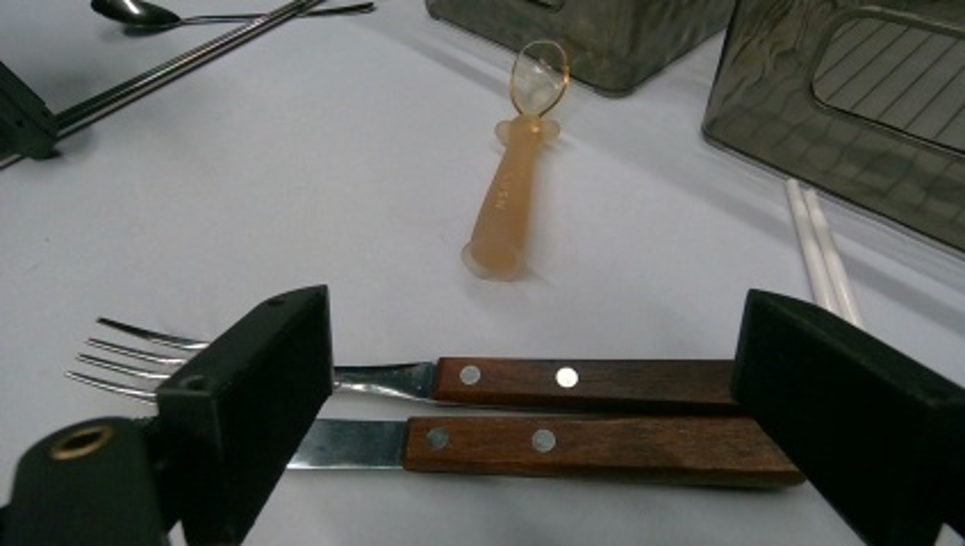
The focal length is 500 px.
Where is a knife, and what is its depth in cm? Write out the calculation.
Pixel: (693, 449)
Edge pixels: (546, 476), (548, 417)
Size in the image = sqrt((548 - 546)^2 + (476 - 417)^2) = 59 px
Actual size: about 1.4 cm
Depth = focal length * actual size / size in the image = 500 * 1.4 / 59 = 11.9 cm
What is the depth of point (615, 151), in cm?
20.6
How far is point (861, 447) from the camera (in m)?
0.07
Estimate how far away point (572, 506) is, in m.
0.12
